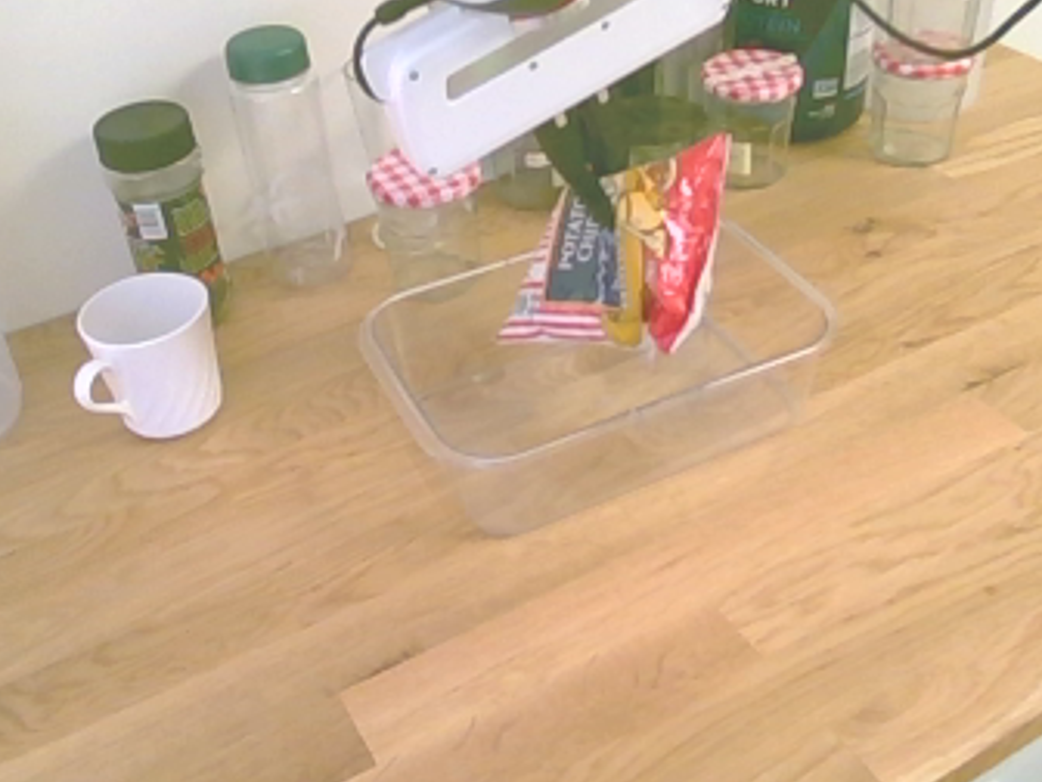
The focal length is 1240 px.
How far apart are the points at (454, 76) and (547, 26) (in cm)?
5.5
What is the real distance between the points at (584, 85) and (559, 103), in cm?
1.7
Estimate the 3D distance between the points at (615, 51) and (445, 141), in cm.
10.5
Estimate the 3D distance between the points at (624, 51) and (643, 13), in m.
0.02
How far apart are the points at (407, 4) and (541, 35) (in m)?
0.07
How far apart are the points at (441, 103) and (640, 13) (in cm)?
11.8
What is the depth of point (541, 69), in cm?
64.7
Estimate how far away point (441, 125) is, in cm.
63.9
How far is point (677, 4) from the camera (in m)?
0.66
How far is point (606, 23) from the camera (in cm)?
64.9
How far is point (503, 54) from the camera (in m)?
0.64
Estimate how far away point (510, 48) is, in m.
0.63
